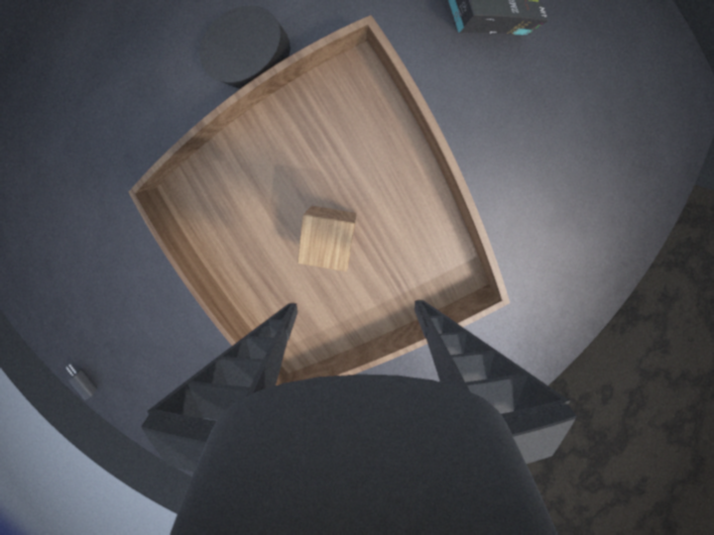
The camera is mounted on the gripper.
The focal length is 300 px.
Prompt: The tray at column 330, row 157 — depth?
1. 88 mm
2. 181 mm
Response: 2

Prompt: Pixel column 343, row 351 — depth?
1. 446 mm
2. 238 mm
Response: 2

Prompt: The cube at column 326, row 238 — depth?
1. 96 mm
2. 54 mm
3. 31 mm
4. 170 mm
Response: 4

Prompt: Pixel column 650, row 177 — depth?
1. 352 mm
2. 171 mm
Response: 2

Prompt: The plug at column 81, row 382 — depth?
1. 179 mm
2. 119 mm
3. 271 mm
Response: 3

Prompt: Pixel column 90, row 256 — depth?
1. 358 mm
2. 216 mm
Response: 2

